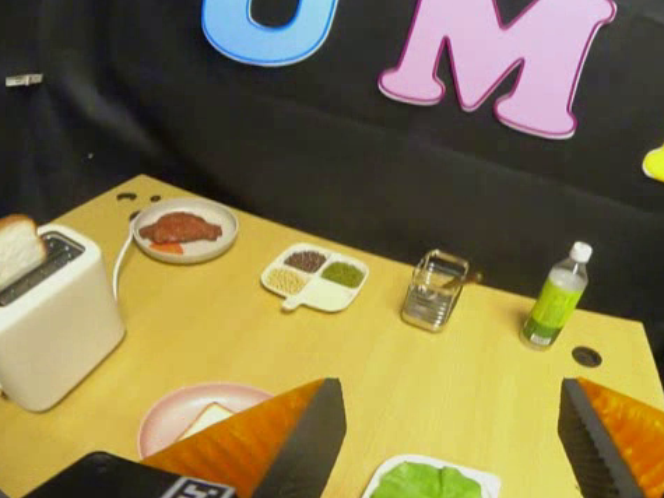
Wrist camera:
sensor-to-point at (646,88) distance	23 inches
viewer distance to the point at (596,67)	24 inches
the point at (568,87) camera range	25 inches
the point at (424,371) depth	25 inches
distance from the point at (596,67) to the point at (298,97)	21 inches
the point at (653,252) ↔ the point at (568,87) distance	17 inches
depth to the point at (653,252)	29 inches
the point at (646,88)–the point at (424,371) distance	25 inches
